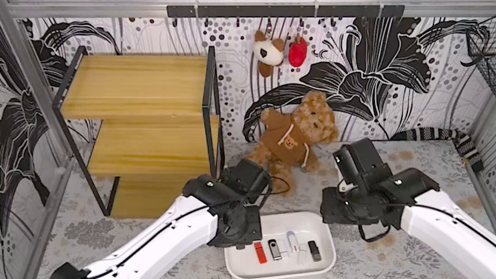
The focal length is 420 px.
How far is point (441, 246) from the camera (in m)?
0.543
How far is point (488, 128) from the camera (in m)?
1.192
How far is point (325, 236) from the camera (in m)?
0.977
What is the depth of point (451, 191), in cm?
113.2
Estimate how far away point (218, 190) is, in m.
0.601
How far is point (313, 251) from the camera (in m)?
1.005
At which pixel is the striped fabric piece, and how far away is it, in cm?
(464, 141), 123.1 cm
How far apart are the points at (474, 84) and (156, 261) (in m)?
1.004
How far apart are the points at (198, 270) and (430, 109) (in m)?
0.778
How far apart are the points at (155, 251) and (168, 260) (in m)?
0.030
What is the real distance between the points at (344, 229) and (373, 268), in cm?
11.8
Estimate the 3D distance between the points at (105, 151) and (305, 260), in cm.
53.5
